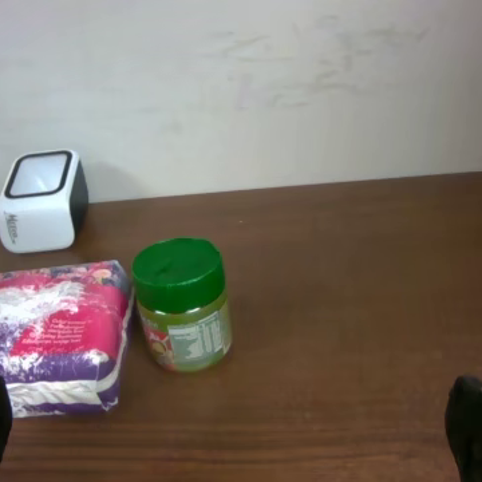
A gripper closing on the green cap at (178, 269) needs an opening of about 0.06 m.
